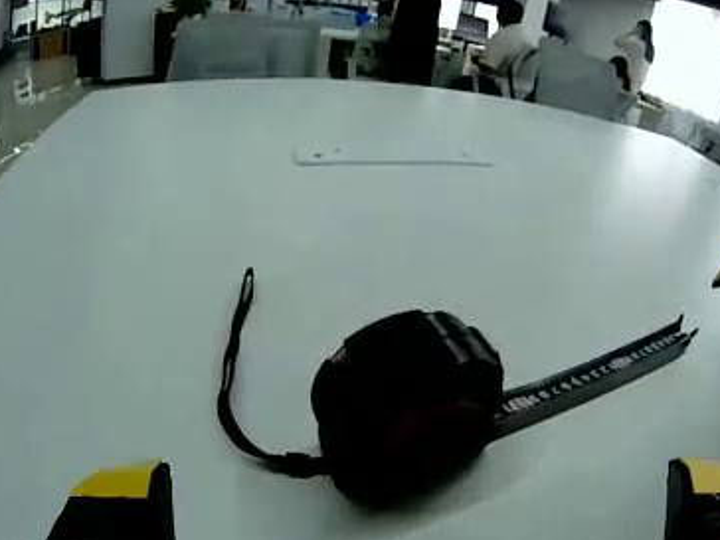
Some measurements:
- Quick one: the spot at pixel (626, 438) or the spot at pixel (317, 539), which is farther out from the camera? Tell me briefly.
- The spot at pixel (626, 438), it's more distant.
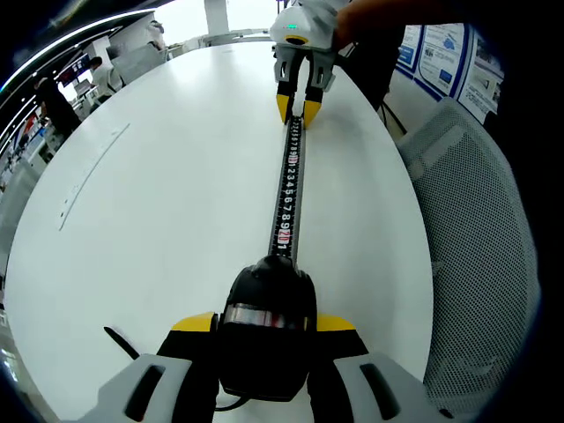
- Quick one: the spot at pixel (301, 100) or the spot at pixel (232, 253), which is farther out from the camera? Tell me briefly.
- The spot at pixel (301, 100), it's more distant.
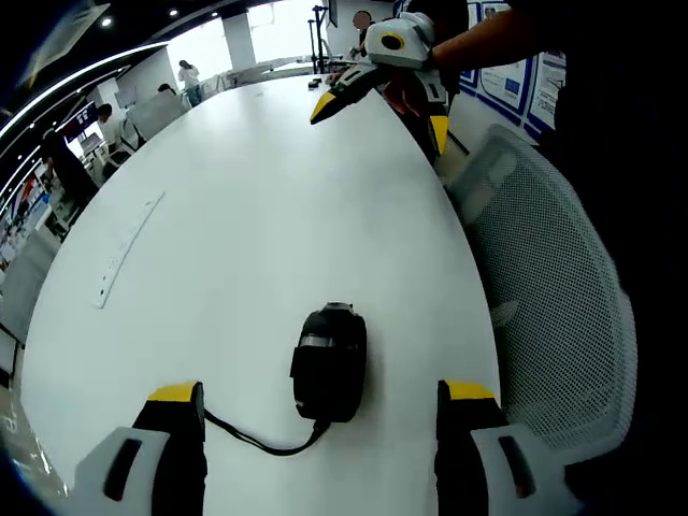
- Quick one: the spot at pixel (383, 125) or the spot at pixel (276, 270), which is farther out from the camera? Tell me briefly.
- The spot at pixel (383, 125), it's more distant.
